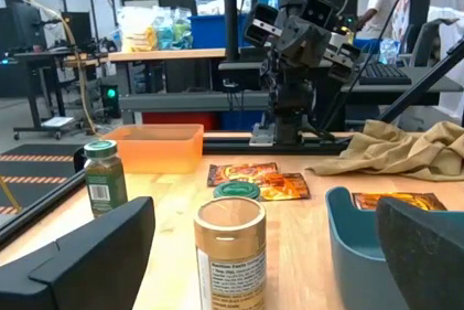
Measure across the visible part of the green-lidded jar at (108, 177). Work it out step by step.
Actual size ≈ 5.1 cm
Endpoints: (87, 180), (124, 175)
Apparent size = √((124 - 87)² + (180 - 175)²) = 37 px
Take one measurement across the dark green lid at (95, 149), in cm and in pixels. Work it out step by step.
Actual size ≈ 4.2 cm
Endpoints: (84, 149), (116, 149)
Apparent size = 116 - 84 = 32 px
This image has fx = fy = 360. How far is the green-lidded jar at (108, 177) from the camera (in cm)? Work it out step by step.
Distance from the camera = focal length × actual size / apparent size = 360 × 5.1 / 37 = 49.6 cm
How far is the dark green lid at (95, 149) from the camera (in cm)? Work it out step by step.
Distance from the camera = focal length × actual size / apparent size = 360 × 4.2 / 32 = 47.2 cm
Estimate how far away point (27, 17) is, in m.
4.08
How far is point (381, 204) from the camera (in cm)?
10.6
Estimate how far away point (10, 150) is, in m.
3.77
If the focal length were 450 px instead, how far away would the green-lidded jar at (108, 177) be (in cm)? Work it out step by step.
Distance from the camera = focal length × actual size / apparent size = 450 × 5.1 / 37 = 62.0 cm
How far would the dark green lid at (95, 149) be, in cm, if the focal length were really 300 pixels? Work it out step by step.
Distance from the camera = focal length × actual size / apparent size = 300 × 4.2 / 32 = 39.4 cm
